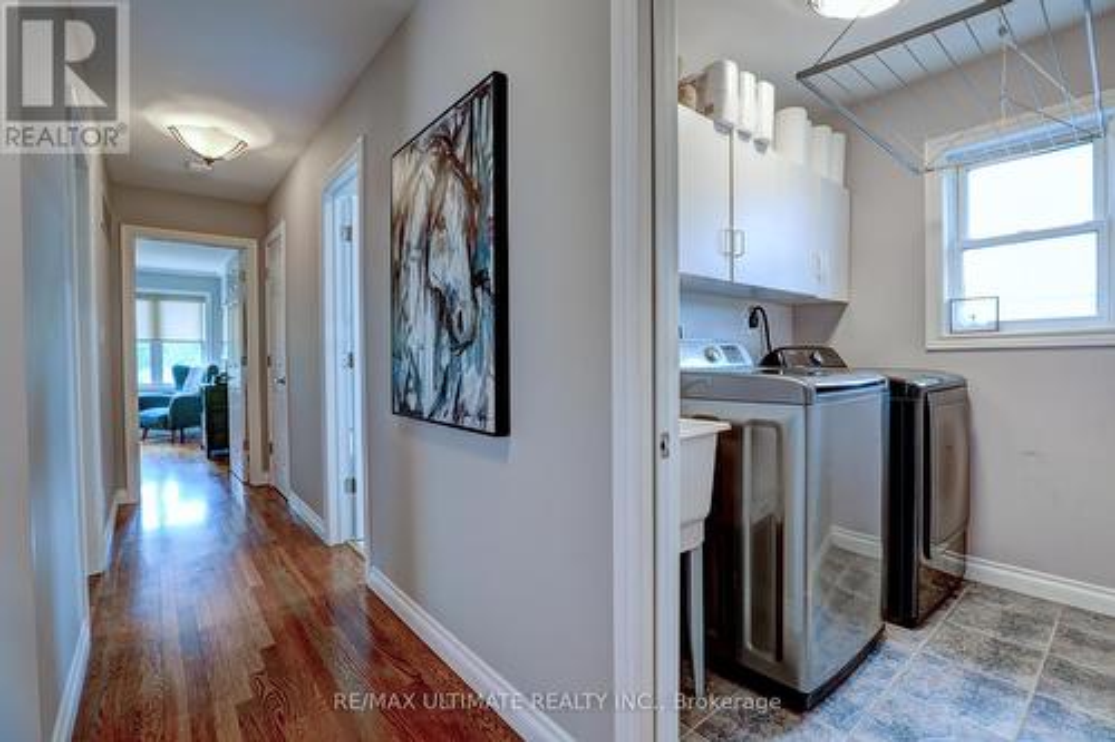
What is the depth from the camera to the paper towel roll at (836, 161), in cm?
282.4
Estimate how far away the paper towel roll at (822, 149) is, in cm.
274.8
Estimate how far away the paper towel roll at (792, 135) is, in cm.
257.0
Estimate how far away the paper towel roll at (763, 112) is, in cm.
227.5
